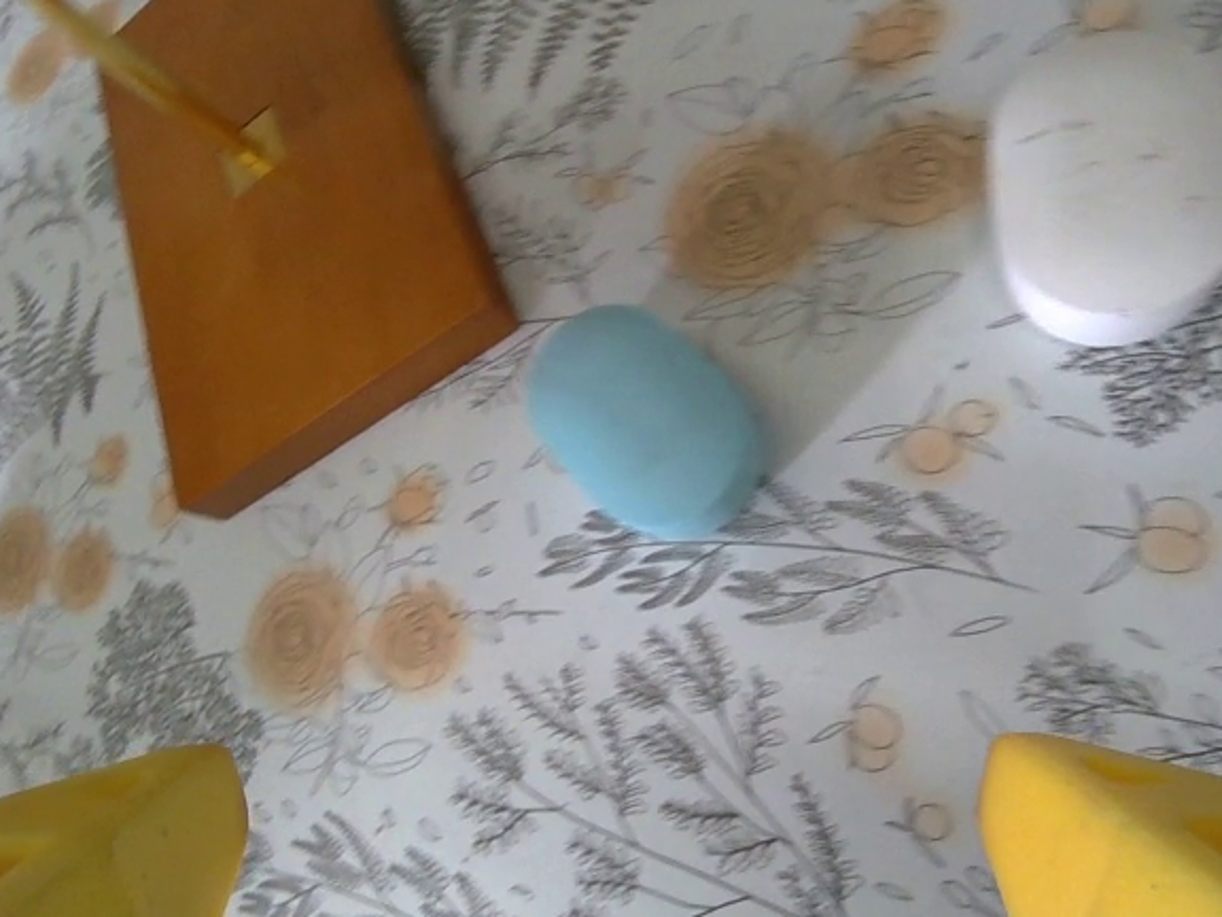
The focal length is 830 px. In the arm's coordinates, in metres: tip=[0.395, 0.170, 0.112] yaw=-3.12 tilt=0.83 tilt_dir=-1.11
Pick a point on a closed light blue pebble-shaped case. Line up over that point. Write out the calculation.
Closed light blue pebble-shaped case: pixel (643, 417)
Going straight down, the gripper lands at: (799, 748)
Offset right in the image: about -0.023 m
Offset up in the image: about 0.070 m
Image right, in the arm's axes = (cos(yaw), sin(yaw)) = (cos(-3.12), sin(-3.12)) = (-1.000, -0.022)
Image up, in the arm's axes = (-sin(yaw), cos(yaw)) = (0.022, -1.000)
Move = offset right * image right + offset up * image up = -0.023 * (-1.000, -0.022) + 0.070 * (0.022, -1.000) = (0.025, -0.069) m
New position = tip + move = (0.395, 0.170) + (0.025, -0.069) = (0.420, 0.101) m
Length of the move = sqrt(0.025^2 + (-0.069)^2) = 0.073 m
Already lined up (within 0.02 m)? 0.073 >= 0.02, so no
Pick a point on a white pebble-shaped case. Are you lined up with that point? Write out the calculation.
White pebble-shaped case: pixel (1116, 181)
Going straight down, the gripper lands at: (799, 748)
Offset right in the image: about 0.073 m
Offset up in the image: about 0.100 m
Image right, in the arm's axes = (cos(yaw), sin(yaw)) = (cos(-3.12), sin(-3.12)) = (-1.000, -0.022)
Image up, in the arm's axes = (-sin(yaw), cos(yaw)) = (0.022, -1.000)
Move = offset right * image right + offset up * image up = 0.073 * (-1.000, -0.022) + 0.100 * (0.022, -1.000) = (-0.071, -0.102) m
New position = tip + move = (0.395, 0.170) + (-0.071, -0.102) = (0.324, 0.068) m
Length of the move = sqrt((-0.071)^2 + (-0.102)^2) = 0.124 m
Lined up (within 0.02 m)? 0.124 >= 0.02, so no
